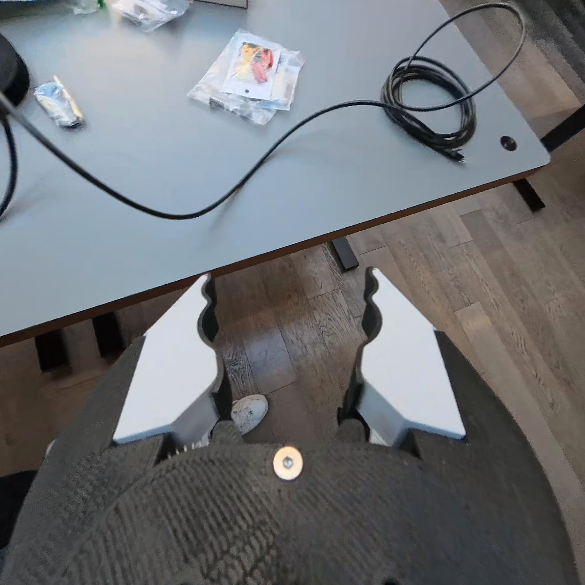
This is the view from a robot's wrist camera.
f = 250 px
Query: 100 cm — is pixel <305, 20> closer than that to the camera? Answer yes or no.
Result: Yes
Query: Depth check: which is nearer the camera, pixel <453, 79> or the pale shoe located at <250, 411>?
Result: pixel <453, 79>
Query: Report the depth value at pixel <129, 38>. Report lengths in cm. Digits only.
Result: 40.1
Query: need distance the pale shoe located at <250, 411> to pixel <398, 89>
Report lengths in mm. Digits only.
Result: 995
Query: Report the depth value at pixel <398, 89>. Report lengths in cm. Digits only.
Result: 45.5
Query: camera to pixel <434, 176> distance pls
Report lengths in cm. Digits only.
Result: 41.7
